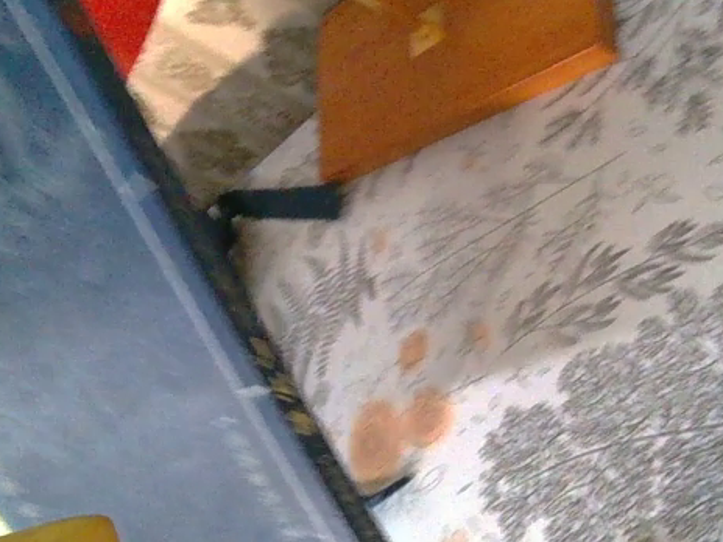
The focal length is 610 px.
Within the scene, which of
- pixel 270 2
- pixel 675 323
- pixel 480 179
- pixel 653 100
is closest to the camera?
pixel 675 323

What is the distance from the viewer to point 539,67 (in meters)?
0.288

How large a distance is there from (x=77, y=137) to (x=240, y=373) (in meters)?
0.059

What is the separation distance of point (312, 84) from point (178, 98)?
0.111 metres

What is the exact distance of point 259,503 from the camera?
0.141m

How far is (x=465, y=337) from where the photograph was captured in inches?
11.78

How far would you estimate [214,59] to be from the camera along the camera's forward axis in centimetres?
48.2

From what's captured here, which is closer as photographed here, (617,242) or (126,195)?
(126,195)

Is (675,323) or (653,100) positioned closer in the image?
(675,323)

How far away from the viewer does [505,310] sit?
0.932 feet

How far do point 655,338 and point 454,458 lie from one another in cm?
11.1

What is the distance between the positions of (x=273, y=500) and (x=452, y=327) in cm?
18.3

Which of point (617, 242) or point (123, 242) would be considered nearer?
point (123, 242)

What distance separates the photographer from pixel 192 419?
140 mm

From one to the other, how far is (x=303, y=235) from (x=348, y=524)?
33.0 centimetres

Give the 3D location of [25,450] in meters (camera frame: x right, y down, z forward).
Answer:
(-0.081, 0.044, 0.152)

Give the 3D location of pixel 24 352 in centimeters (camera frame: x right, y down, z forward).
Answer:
(-7.8, 1.9, 14.7)

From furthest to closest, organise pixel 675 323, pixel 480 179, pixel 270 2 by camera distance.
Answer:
1. pixel 270 2
2. pixel 480 179
3. pixel 675 323

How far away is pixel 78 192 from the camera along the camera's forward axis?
0.135 m

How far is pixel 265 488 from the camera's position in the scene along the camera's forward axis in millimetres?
139

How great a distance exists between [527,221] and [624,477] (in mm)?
126

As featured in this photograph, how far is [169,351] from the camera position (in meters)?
0.138

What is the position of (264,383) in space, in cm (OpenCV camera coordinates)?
(-2.1, 2.5, 13.3)
